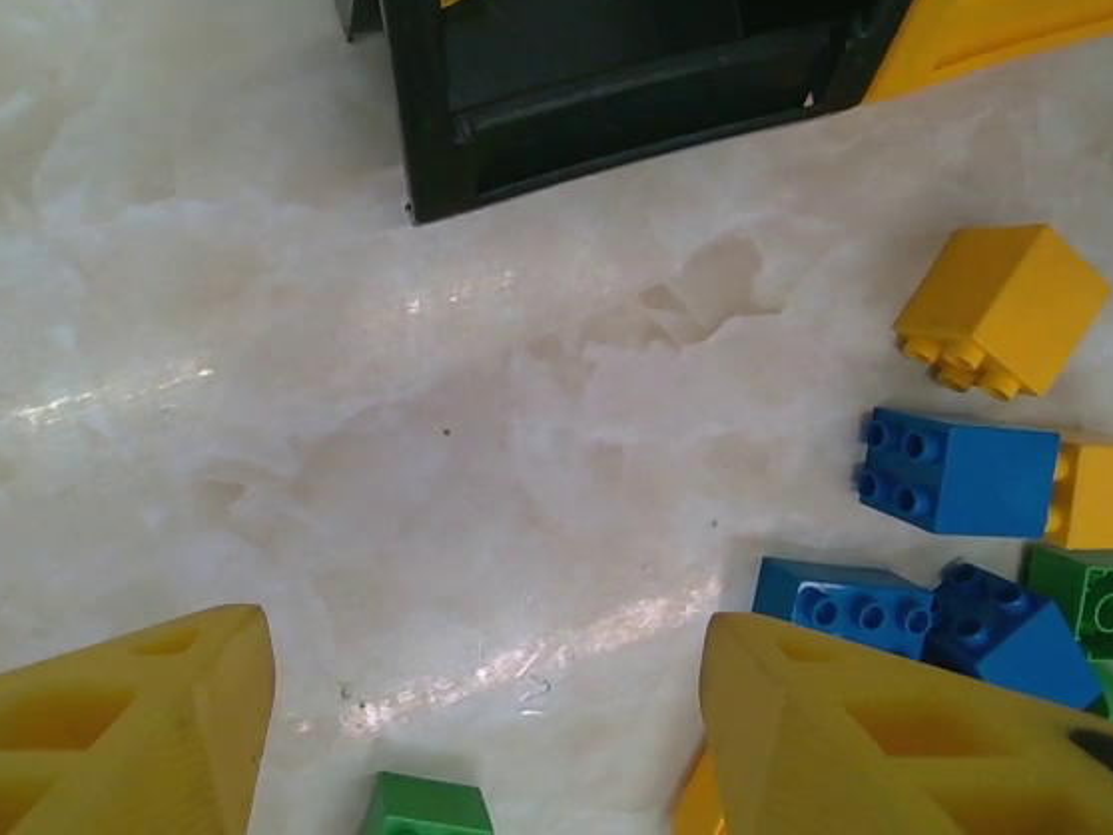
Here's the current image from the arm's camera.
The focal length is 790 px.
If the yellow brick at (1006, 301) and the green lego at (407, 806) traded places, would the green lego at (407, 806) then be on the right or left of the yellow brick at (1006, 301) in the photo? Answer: right
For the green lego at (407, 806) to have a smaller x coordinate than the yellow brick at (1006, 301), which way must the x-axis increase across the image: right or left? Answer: right
